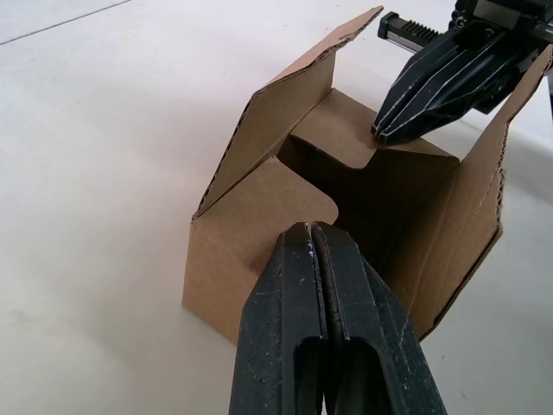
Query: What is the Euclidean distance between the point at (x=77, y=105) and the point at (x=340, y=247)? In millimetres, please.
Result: 178 millimetres
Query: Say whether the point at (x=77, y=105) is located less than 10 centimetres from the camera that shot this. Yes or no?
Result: No
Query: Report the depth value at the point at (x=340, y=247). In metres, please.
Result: 0.074 metres
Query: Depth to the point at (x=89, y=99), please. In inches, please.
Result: 7.5 inches
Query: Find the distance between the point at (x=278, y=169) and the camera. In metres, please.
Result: 0.118 metres
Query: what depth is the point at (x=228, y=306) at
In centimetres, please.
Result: 11.2 centimetres
